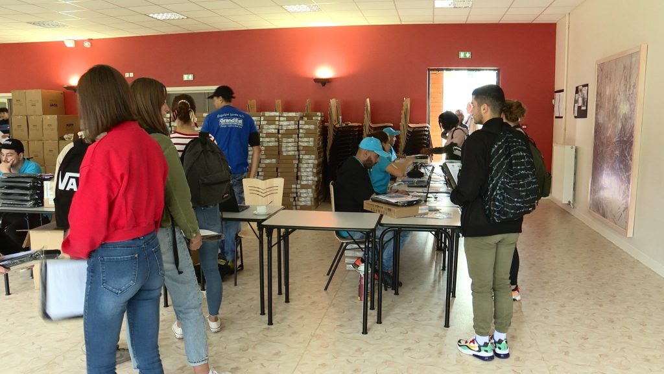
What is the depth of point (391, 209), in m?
3.410
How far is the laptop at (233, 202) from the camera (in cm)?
366.2
